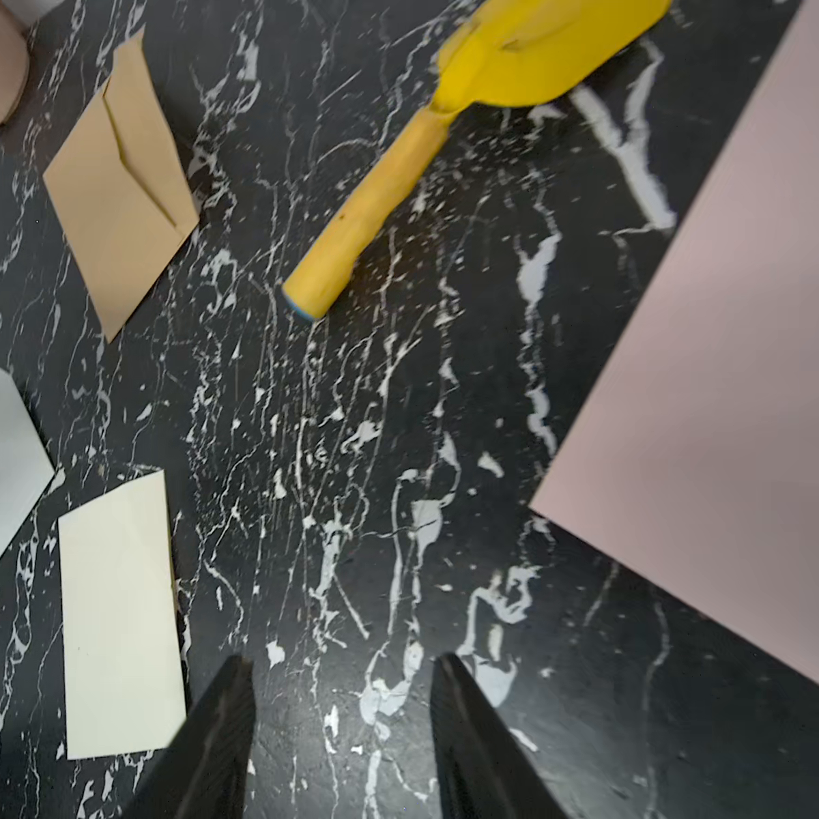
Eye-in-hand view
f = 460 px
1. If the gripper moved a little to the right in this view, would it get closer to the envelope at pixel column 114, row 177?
no
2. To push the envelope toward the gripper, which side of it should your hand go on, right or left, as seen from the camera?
left
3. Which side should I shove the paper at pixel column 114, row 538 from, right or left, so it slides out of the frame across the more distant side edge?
left
